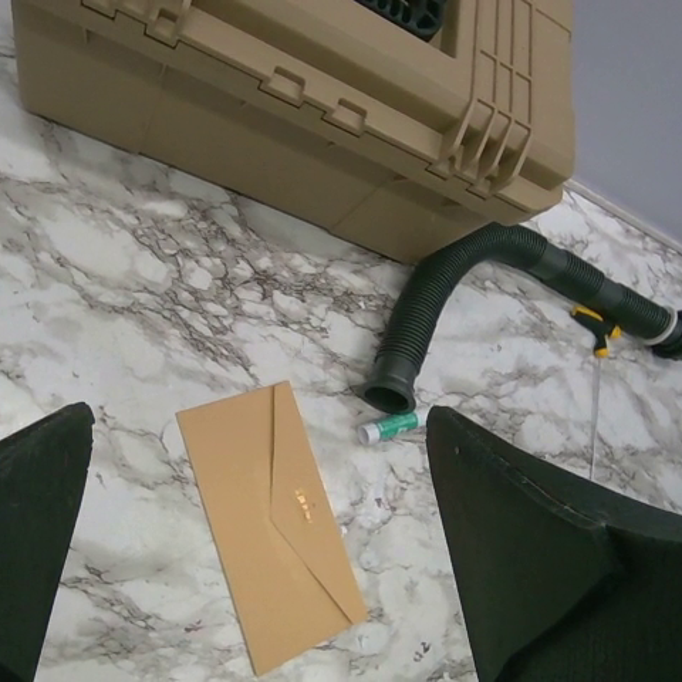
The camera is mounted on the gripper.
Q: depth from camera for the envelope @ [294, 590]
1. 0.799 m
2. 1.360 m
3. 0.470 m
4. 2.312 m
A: 3
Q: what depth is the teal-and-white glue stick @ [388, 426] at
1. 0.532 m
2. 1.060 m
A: 1
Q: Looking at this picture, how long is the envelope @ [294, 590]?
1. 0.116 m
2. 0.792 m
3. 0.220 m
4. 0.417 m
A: 3
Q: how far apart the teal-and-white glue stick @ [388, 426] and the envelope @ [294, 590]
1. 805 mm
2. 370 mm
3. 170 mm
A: 3
